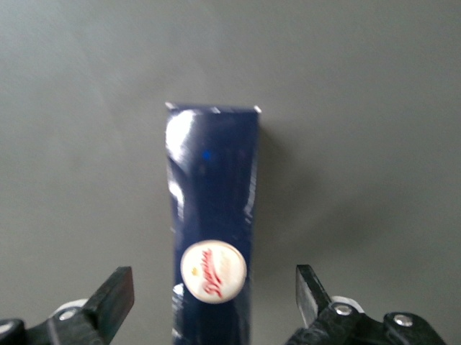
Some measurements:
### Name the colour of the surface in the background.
The background surface is grey.

### Depth reading at the round white sticker at pixel (212, 270)? I need it in cm.
The depth is 14.5 centimetres.

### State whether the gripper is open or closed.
Open

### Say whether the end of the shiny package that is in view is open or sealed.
Sealed

### Width of the round white sticker at pixel (212, 270) please. I need it in cm.
Something like 3.4 centimetres.

### How far from the camera would you say the thing at pixel (212, 215) is? I need it in cm.
Looks like 14.6 centimetres.

